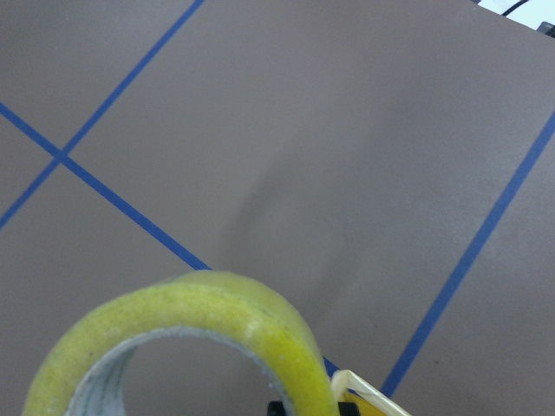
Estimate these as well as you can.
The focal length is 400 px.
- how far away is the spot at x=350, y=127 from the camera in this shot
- 0.405 meters
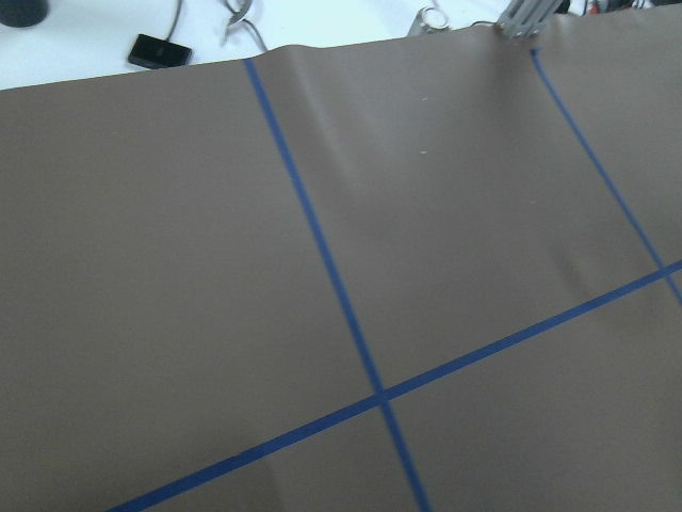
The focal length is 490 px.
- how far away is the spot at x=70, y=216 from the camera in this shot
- 0.436 meters
